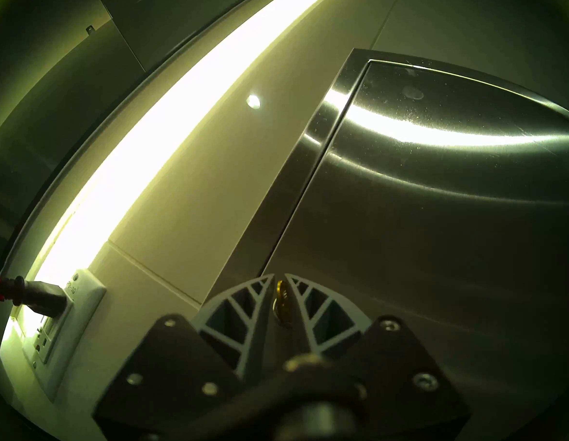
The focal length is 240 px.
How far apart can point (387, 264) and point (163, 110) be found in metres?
0.259

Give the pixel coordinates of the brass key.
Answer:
(281, 302)

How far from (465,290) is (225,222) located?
6.40 inches

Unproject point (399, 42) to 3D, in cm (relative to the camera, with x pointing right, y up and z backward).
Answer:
(14.3, 21.8, -25.0)

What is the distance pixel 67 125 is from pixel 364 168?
0.817 metres

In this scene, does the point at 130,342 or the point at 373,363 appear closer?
the point at 373,363

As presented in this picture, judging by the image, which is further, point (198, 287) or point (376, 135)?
point (376, 135)

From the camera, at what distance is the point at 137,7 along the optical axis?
59.9cm

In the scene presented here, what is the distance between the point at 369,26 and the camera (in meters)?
0.278

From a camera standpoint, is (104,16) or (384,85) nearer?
(384,85)

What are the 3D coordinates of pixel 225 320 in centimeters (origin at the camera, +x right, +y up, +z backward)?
(-2.3, -4.0, -9.2)

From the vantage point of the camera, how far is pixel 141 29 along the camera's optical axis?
2.131ft

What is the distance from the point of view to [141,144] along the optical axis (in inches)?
9.06

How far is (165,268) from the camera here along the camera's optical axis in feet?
0.561

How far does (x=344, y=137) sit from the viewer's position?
186mm

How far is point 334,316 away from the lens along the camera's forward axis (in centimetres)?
9.2

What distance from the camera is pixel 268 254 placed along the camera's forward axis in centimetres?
15.2

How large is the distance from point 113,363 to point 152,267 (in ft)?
0.245
